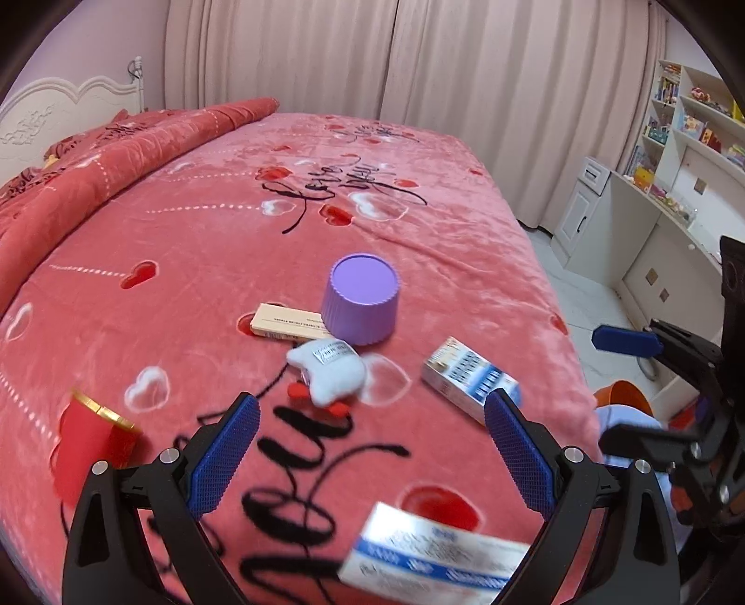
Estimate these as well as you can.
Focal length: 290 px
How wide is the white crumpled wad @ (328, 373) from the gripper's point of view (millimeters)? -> 44 millimeters
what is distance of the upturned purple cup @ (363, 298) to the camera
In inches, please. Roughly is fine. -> Somewhere near 8 inches.
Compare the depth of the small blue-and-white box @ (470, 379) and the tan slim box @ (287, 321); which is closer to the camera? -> The small blue-and-white box, I think.
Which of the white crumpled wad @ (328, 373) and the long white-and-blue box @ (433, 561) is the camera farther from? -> The white crumpled wad, it's more distant.
